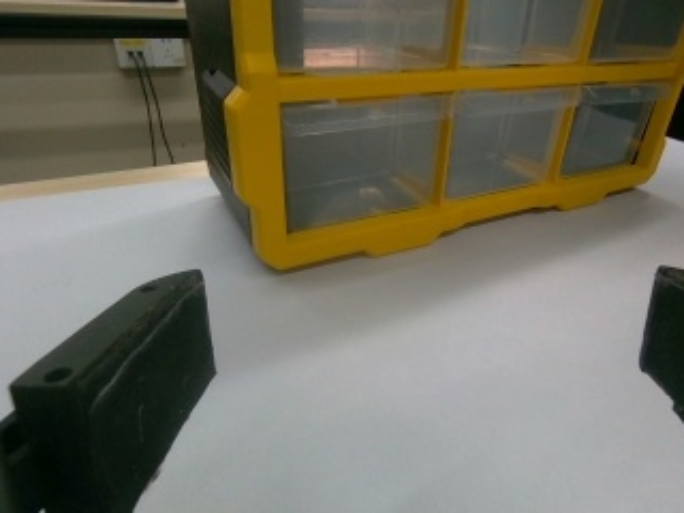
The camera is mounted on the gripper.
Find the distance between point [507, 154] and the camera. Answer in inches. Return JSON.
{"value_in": 13.9}
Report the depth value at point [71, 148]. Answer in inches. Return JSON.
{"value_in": 63.0}
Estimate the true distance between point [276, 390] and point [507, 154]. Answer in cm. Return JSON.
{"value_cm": 25.2}
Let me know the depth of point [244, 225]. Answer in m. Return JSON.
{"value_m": 0.318}
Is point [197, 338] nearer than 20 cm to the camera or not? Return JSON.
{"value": true}
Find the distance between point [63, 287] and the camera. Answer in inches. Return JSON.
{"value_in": 11.4}
